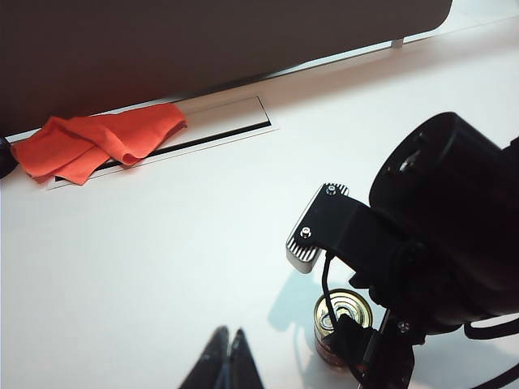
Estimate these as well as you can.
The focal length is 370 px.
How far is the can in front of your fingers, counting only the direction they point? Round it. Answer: Roughly 20 centimetres
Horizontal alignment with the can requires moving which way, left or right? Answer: Right
